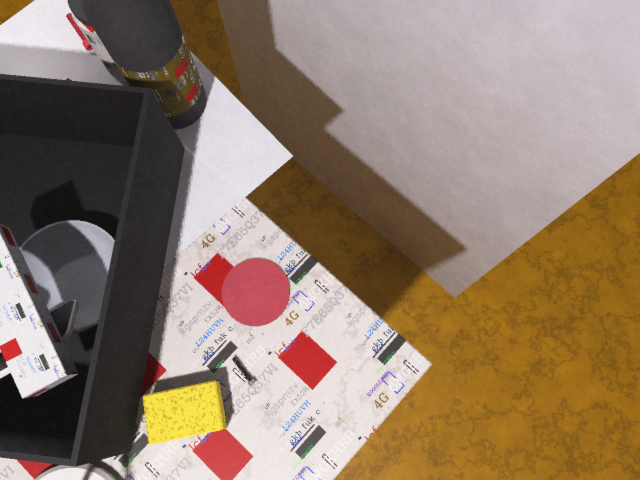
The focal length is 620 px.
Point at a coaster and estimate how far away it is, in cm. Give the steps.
Position in the image: (255, 292)
Edges: (222, 292), (289, 292)
Span in the image = 289 - 222 = 67 px
Physical span ≈ 8.7 cm
Distance = focal length * physical span / span in the image = 620 * 8.7 / 67 = 80.5 cm
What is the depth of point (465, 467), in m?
1.584
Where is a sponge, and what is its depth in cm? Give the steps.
Position in the image: (184, 412)
Edges: (146, 419), (223, 404)
Span in the image = sqrt((223 - 146)^2 + (419 - 404)^2) = 78 px
Physical span ≈ 9.1 cm
Distance = focal length * physical span / span in the image = 620 * 9.1 / 78 = 72.3 cm
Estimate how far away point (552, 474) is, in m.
1.578
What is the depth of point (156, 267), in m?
0.777
